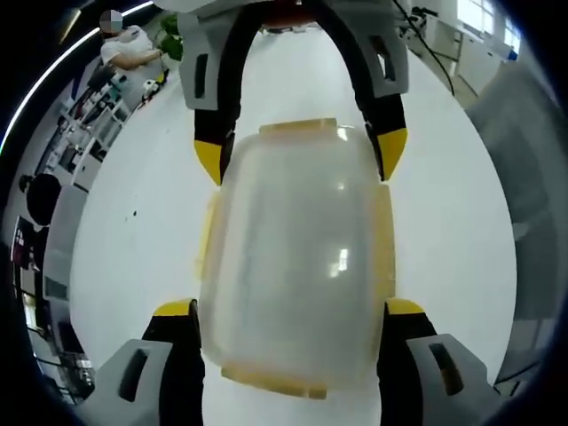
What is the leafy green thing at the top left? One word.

Plant

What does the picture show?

A fisheye view of grey and black gripper fingers with yellow tips around a translucent whitish container over a white table, with a person in the background.

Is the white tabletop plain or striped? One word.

Plain

Can you tell how far the point at (441, 276) is from the camera? (Unit: cm) No need to be exact.

13cm

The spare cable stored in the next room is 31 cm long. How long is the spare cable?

31 cm

When you look at this picture and think about how far things are from the camera, which would you say is nearer, the white table at pixel (133, 257) or the point at (168, 314)?

the point at (168, 314)

